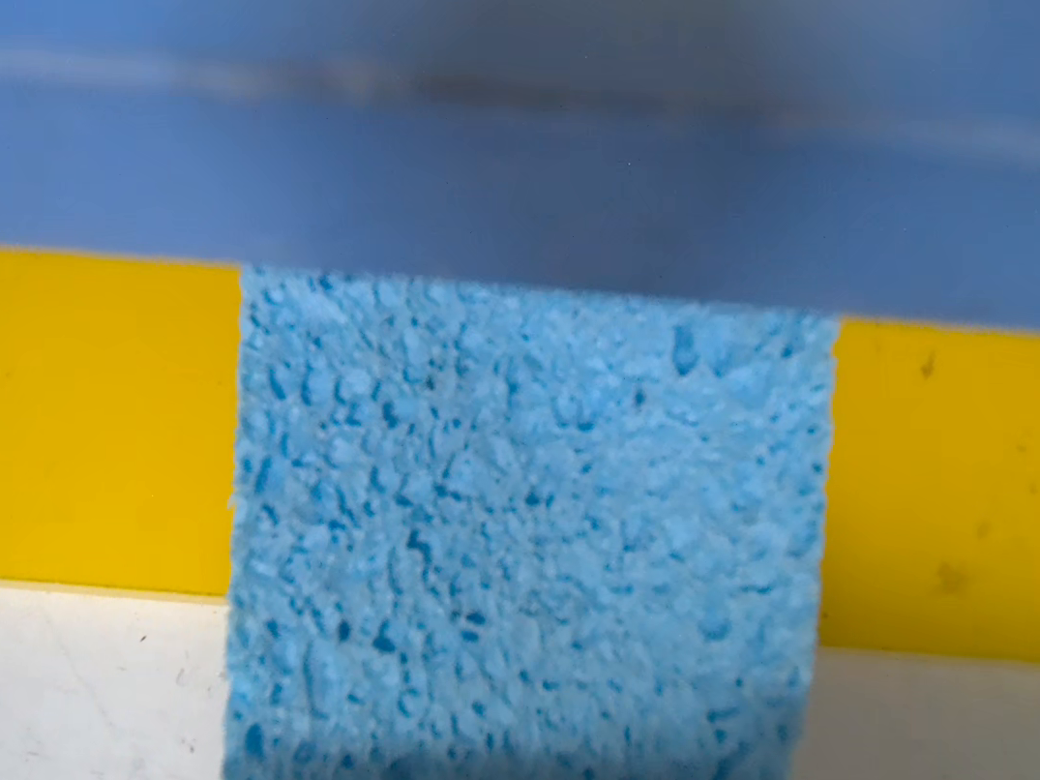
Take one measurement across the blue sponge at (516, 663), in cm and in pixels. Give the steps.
Actual size ≈ 6.8 cm
Endpoints: (229, 649), (808, 678)
Size in pixels = √((808 - 229)² + (678 - 649)²) = 580 px
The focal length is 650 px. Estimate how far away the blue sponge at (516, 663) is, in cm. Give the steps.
Distance from the camera = focal length · actual size / size in pixels = 650 · 6.8 / 580 = 7.6 cm
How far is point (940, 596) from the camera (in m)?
0.153
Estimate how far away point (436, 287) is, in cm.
7.8
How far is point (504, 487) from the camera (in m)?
0.078
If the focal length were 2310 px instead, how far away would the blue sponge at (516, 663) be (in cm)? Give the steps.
Distance from the camera = focal length · actual size / size in pixels = 2310 · 6.8 / 580 = 27.1 cm
